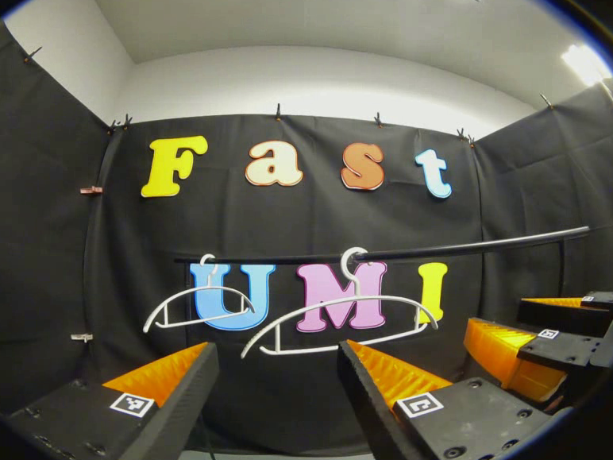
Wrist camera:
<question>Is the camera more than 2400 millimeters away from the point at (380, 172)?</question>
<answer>No</answer>
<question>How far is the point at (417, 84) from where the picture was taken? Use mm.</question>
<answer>The point at (417, 84) sits about 1482 millimeters away.</answer>
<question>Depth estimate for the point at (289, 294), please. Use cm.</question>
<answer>Close to 87.3 centimeters.</answer>
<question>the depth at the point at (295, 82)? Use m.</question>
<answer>It's about 1.460 meters away.</answer>
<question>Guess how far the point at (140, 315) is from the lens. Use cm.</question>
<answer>Around 77.8 centimeters.</answer>
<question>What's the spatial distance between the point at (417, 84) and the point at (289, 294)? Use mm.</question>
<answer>Roughly 1851 millimeters in a straight line.</answer>
